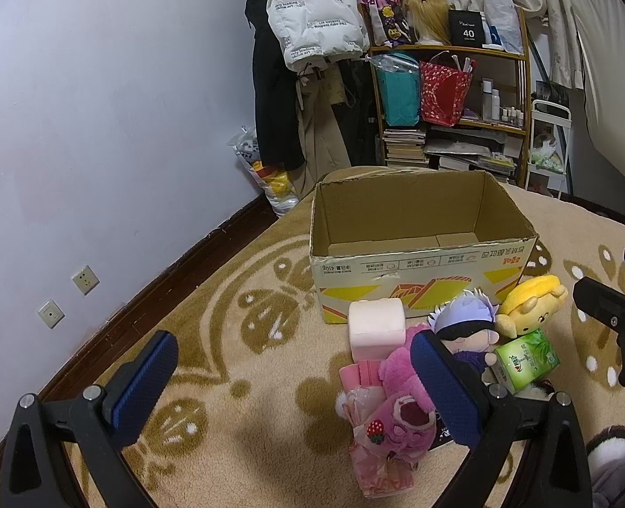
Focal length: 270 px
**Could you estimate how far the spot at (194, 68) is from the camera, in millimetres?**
The spot at (194, 68) sits about 893 millimetres away.

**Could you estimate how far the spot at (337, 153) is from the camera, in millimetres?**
The spot at (337, 153) sits about 1194 millimetres away.

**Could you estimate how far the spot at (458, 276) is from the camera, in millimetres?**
The spot at (458, 276) sits about 253 millimetres away.

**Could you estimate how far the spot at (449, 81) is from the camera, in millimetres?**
The spot at (449, 81) sits about 794 millimetres away.

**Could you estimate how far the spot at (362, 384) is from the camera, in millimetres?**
The spot at (362, 384) sits about 229 millimetres away.

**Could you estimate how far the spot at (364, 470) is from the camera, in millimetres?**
The spot at (364, 470) sits about 168 millimetres away.

